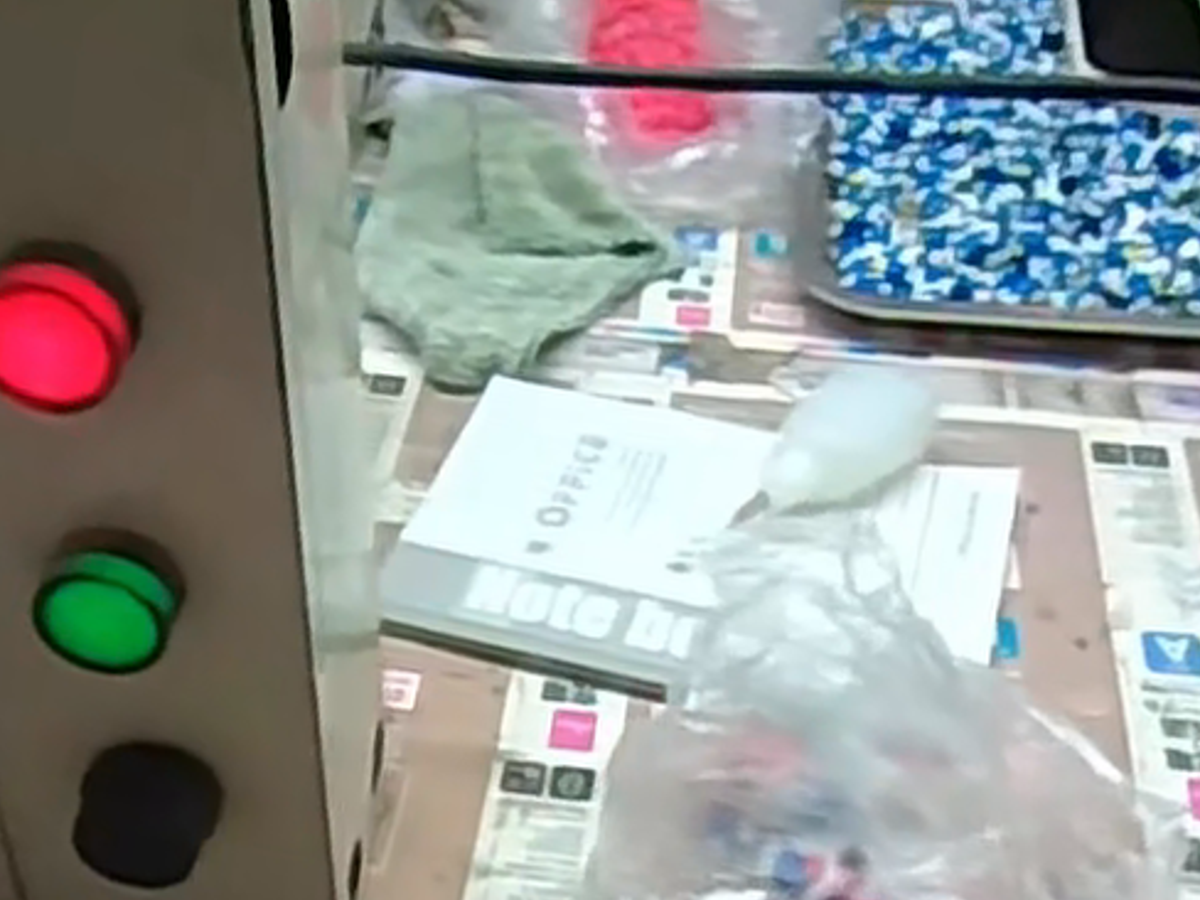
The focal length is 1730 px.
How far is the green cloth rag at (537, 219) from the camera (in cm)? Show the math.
Opposite edges: (400, 94), (602, 317)
Actual size ~ 12.7 cm
Size in pixels = sqrt((602 - 400)**2 + (317 - 94)**2) = 301 px
Distance = focal length * actual size / size in pixels = 1730 * 12.7 / 301 = 73.0 cm
